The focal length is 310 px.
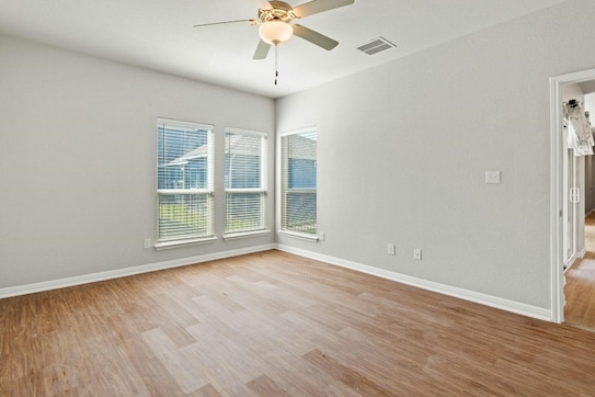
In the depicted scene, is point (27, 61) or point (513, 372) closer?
point (513, 372)

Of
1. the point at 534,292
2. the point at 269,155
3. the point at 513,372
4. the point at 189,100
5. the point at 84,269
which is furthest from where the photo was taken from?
the point at 269,155

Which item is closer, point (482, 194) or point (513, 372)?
point (513, 372)

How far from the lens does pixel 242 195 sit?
5.40 m

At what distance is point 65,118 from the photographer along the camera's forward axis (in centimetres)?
356

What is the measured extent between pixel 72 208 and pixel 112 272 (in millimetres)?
953

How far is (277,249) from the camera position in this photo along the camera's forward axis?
572cm

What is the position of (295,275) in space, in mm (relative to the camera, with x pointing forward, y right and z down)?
(4149, -36, 1034)

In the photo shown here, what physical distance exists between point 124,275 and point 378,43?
4310 millimetres

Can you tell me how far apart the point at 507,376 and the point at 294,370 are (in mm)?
1376

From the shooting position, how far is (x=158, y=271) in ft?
14.1

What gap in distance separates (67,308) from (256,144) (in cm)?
365

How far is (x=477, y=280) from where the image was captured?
3.31 meters

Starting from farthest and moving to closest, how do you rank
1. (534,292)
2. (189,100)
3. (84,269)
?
(189,100) → (84,269) → (534,292)

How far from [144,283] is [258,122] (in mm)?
3193

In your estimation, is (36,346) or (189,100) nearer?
(36,346)

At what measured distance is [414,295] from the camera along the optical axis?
348cm

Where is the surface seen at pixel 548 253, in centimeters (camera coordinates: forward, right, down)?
(287, 228, 50)

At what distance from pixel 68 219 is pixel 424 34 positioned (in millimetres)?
4592

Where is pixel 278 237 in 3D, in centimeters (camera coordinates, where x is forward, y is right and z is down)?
(578, -36, 73)

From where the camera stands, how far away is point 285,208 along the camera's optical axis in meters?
5.70

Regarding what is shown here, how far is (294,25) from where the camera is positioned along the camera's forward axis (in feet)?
8.15

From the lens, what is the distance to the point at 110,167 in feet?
12.8
